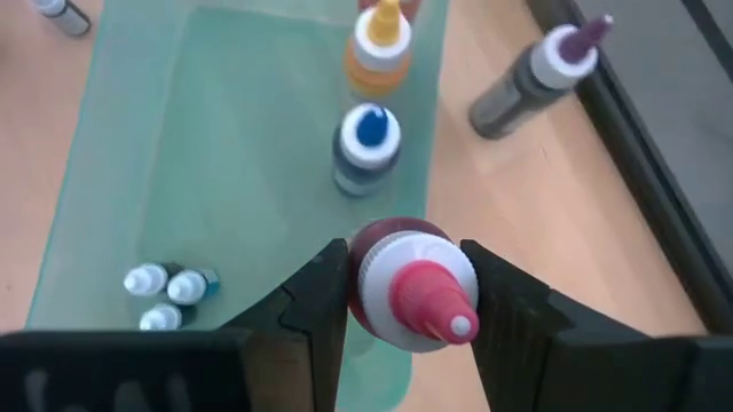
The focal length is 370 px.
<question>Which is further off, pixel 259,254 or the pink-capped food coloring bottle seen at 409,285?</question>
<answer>pixel 259,254</answer>
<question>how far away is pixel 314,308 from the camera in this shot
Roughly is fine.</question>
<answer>7cm</answer>
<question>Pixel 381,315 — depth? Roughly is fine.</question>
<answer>9cm</answer>
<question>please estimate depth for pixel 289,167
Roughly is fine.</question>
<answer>26cm</answer>
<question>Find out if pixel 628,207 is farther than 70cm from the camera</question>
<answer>no</answer>
